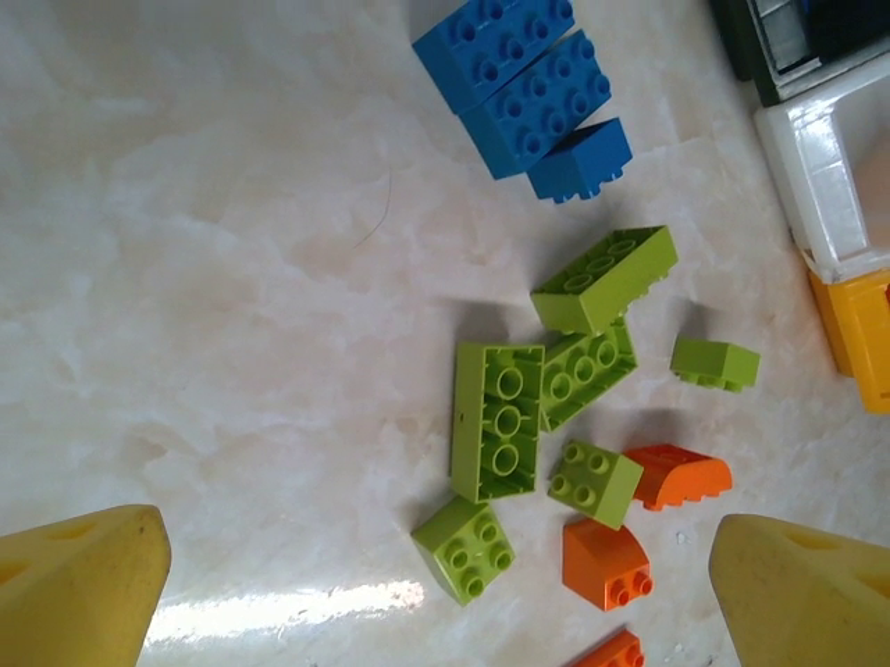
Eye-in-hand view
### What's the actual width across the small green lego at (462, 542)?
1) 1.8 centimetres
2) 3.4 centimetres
2

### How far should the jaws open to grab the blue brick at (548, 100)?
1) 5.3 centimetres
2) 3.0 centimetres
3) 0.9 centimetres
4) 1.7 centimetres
2

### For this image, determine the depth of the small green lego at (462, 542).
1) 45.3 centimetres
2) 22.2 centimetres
2

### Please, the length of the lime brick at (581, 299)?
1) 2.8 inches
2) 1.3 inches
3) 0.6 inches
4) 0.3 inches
1

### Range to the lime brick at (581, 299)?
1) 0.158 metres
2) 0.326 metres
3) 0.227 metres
3

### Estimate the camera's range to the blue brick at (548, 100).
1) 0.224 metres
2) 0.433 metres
1

